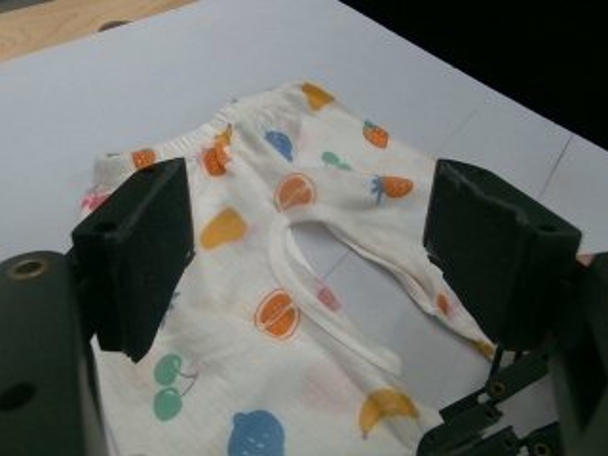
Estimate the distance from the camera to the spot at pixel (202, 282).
Roughly 24.1cm.
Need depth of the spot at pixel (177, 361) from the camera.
Roughly 21.0cm.
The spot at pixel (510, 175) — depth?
Roughly 38.0cm.
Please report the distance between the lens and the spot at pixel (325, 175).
Roughly 30.8cm.
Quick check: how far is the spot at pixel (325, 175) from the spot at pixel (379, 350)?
Roughly 13.0cm.
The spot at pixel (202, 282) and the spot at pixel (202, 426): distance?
Roughly 7.9cm.
